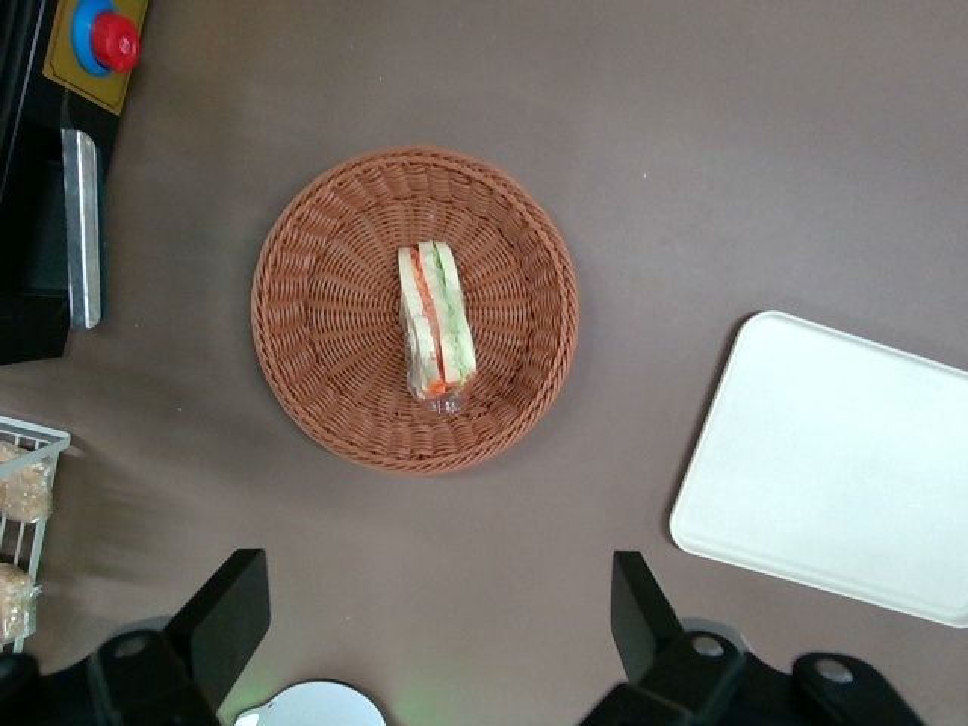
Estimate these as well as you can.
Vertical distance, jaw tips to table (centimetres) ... 42.7
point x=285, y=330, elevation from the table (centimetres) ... 2.7
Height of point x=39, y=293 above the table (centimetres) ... 6.5
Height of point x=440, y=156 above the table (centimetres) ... 4.9
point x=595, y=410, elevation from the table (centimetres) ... 0.0
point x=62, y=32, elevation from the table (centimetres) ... 10.3
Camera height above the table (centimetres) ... 58.1
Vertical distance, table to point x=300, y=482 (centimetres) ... 0.0
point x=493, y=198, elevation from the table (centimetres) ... 3.9
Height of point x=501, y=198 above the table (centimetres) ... 4.4
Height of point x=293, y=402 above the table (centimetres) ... 4.6
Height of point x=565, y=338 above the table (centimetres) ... 5.5
